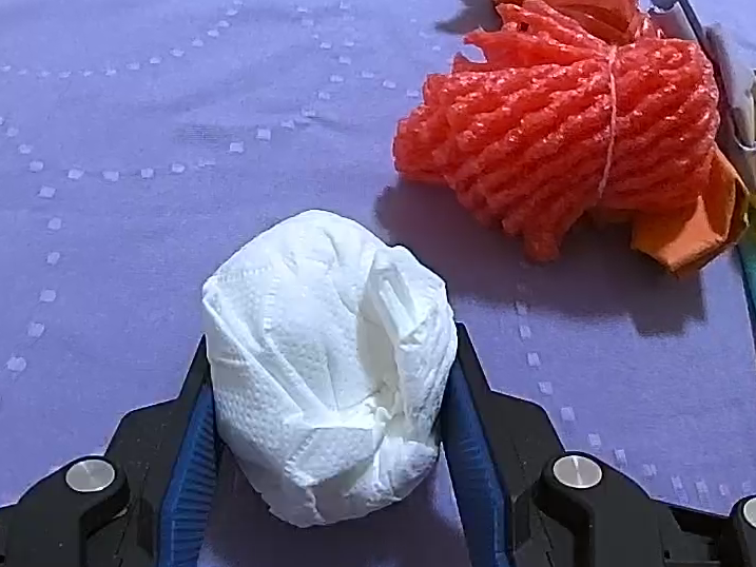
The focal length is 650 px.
From this photo, how wide is the white tissue ball near x=331, y=337? Roughly is fine. Say it as you would aloud.

four centimetres

What depth does the camera see the white tissue ball near x=331, y=337 at? Roughly is fine. Say it as you would aloud.

ten centimetres

